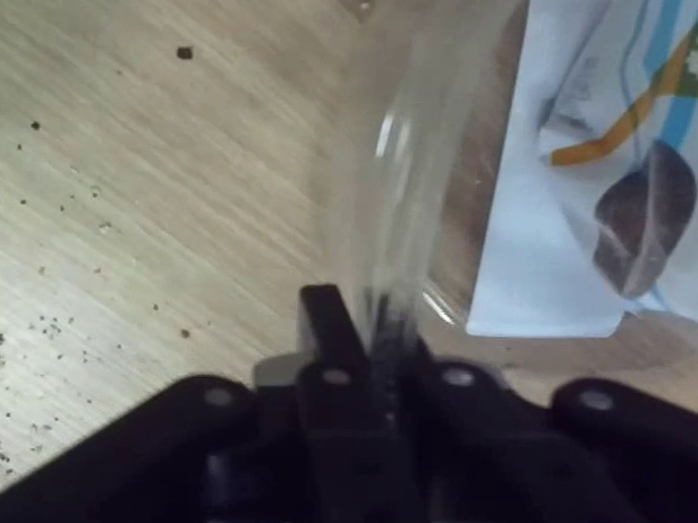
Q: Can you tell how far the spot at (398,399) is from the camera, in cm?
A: Approximately 14.2 centimetres
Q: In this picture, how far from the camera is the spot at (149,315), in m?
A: Approximately 0.243 metres
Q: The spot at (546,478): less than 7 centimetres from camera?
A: No
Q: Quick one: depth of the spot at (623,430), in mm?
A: Approximately 122 millimetres
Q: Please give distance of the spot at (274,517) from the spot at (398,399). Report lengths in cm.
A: Approximately 2.9 centimetres
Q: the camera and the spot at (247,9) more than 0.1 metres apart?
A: Yes
